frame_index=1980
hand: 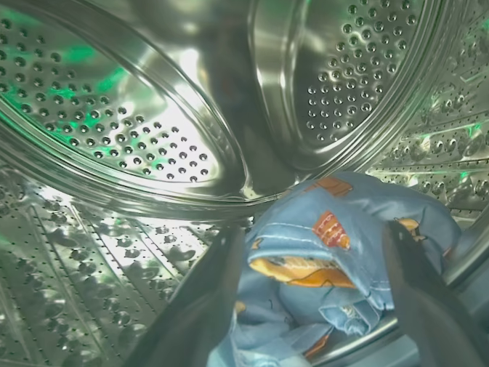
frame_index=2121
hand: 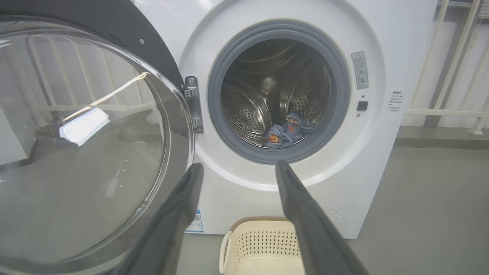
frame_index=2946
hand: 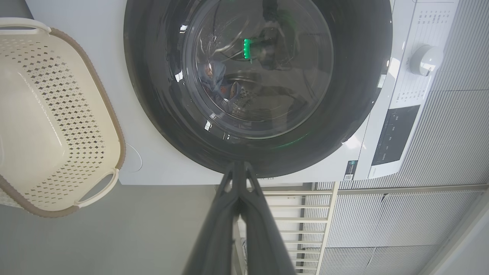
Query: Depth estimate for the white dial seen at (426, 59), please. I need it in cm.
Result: 33.7
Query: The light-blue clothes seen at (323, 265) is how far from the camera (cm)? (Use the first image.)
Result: 13.9
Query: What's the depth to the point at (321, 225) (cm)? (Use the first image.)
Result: 14.0
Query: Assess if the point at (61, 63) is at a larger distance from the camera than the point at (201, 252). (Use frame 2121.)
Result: no
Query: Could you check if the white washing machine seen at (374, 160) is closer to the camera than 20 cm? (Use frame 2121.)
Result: no
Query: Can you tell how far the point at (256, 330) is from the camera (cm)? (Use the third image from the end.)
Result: 15.8
